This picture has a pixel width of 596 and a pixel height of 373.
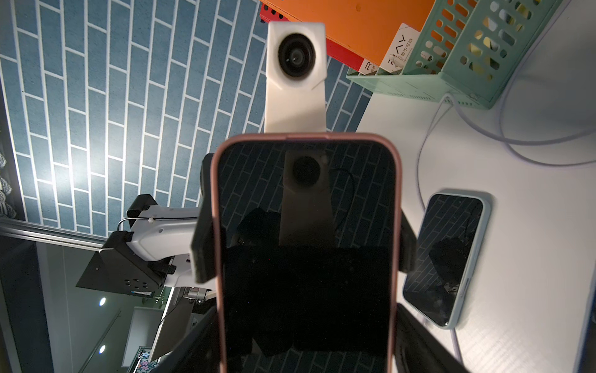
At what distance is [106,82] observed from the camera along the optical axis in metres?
0.487

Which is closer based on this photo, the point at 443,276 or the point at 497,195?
the point at 497,195

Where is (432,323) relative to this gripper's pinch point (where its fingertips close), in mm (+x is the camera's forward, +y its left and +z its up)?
(154, -158, -96)

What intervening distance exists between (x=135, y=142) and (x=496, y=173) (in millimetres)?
730

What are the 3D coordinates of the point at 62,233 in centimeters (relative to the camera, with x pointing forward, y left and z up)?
(62.8, 71.2, -11.7)

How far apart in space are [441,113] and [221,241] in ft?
1.241

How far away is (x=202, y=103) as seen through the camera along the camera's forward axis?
53.3 centimetres

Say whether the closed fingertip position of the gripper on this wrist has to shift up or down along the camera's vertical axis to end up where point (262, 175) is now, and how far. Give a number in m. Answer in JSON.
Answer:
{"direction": "up", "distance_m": 0.056}

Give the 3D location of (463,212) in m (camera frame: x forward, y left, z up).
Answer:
(0.251, -0.198, -0.023)

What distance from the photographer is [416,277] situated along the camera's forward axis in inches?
11.12

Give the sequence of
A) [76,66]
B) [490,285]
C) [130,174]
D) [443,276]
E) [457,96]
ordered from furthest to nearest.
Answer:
1. [130,174]
2. [76,66]
3. [457,96]
4. [443,276]
5. [490,285]

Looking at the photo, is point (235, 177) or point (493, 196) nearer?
point (235, 177)

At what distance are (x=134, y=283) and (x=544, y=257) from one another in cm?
48.6

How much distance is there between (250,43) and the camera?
0.495 metres

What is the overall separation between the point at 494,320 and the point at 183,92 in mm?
667

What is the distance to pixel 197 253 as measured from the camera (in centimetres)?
7.5

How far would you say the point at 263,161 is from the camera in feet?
0.262

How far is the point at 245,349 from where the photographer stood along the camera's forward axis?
8.4cm

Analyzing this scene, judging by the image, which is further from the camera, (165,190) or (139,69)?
(165,190)

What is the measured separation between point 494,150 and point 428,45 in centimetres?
16.3

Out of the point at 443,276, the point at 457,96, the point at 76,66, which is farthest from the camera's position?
the point at 76,66

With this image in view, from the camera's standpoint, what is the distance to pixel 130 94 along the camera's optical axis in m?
0.502

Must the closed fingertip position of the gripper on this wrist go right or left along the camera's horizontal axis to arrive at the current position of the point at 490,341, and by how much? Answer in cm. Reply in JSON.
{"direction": "right", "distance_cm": 18.7}

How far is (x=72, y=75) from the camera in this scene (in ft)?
1.556

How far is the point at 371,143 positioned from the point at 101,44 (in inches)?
26.02

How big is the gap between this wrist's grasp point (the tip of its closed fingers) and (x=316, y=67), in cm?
10.7

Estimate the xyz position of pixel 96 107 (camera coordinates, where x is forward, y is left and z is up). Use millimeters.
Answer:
(504, 490, 190)
